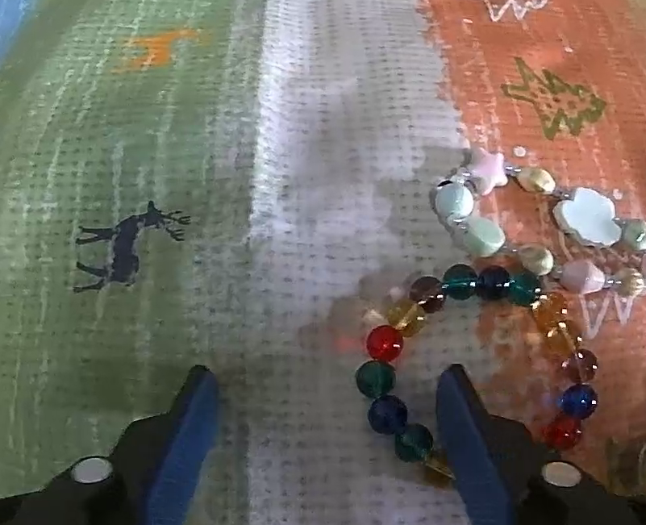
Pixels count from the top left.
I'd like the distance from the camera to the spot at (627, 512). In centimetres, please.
around 6.2 centimetres
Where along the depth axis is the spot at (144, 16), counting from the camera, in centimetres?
around 17.0 centimetres
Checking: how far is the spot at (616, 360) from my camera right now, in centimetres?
around 12.0 centimetres
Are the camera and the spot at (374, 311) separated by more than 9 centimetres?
yes
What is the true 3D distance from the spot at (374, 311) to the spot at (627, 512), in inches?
around 3.1 inches
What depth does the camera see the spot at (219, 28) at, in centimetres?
around 16.6 centimetres
